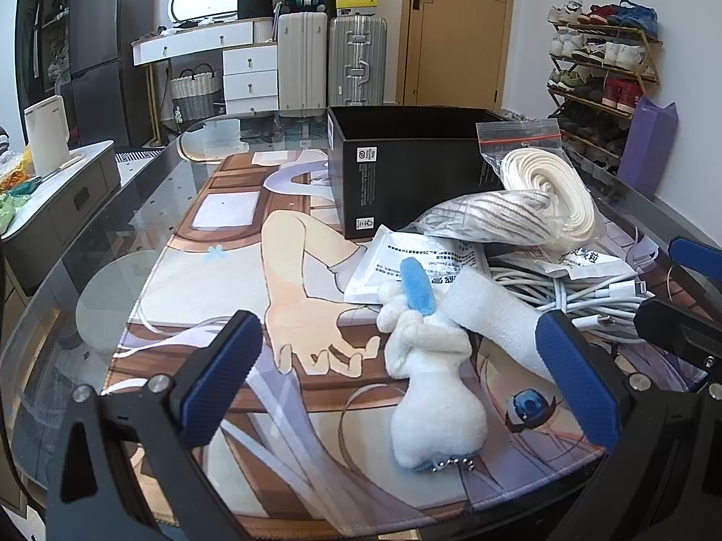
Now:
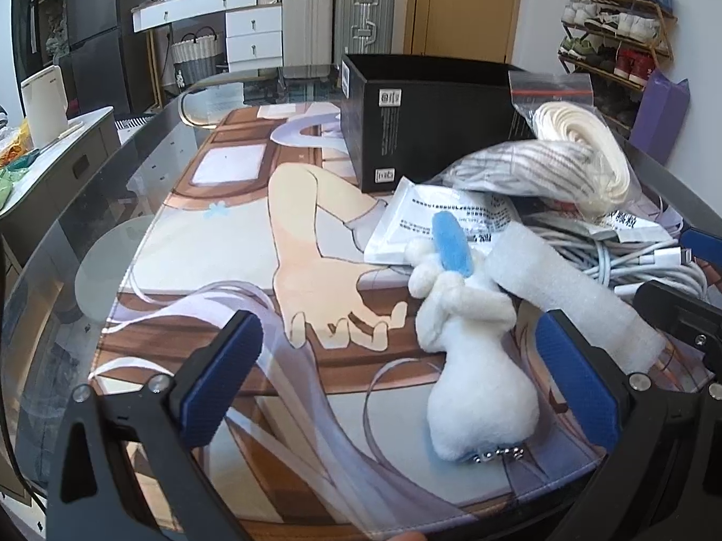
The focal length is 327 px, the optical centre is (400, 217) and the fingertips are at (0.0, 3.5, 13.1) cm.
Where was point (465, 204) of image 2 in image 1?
[435, 249]
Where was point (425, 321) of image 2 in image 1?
[391, 352]
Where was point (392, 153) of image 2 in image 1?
[370, 203]
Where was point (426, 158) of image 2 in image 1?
[404, 205]
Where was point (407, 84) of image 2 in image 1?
[381, 141]
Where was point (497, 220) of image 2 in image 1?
[464, 262]
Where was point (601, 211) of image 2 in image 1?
[565, 249]
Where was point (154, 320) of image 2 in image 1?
[160, 348]
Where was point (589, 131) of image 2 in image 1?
[554, 174]
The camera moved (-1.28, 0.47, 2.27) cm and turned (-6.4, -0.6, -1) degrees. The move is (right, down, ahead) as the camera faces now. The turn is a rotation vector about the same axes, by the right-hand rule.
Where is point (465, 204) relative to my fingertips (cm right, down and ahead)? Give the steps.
In image 1: (435, 249)
Lens distortion: small
With the camera's turn undone = (435, 249) rotated by (6.4, 0.6, 1) degrees = (438, 213)
Shift in x = 438 - 465 = -27 px
Pixels from centre = 438 - 400 = 38 px
Depth = (focal length * move right - pixels from centre * move ahead) / shift = (327 * (-1.28) - 38 * 2.27) / (-27) = (-418.56 - 86.26) / (-27) = -504.82 / (-27) = 18.7 cm
Right of the camera = (x - centre x) * depth / focal length = (465 - 400) * 18.7 / 327 = 3.7 cm
Down from the camera = (y - centre y) * depth / focal length = (204 - 217) * 18.7 / 327 = -0.7 cm
Offset = (right, down, depth) - fingertips = (3.7, -0.7, 18.7) - (0.0, 3.5, 13.1) = (3.7, -4.2, 5.6) cm
Between the fingers? no
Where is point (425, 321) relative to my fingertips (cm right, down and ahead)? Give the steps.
In image 1: (391, 352)
Lens distortion: small
With the camera's turn undone = (391, 352) rotated by (6.4, 0.6, 1) degrees = (393, 311)
Shift in x = 393 - 425 = -32 px
Pixels from centre = 393 - 400 = -7 px
Depth = (focal length * move right - pixels from centre * move ahead) / shift = (327 * (-1.28) - (-7) * 2.27) / (-32) = (-418.56 - (-15.89)) / (-32) = -402.67 / (-32) = 12.6 cm
Right of the camera: about 1.0 cm
Down from the camera: about 4.2 cm
Offset = (right, down, depth) - fingertips = (1.0, 4.2, 12.6) - (0.0, 3.5, 13.1) = (1.0, 0.7, -0.5) cm
Between the fingers? yes
